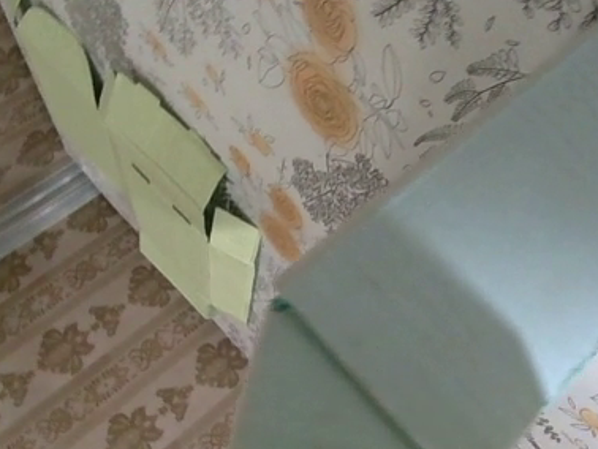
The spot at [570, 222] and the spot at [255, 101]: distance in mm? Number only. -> 217
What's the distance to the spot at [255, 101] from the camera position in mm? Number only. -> 301
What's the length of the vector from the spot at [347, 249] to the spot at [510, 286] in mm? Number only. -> 28
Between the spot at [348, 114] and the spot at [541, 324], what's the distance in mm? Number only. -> 160
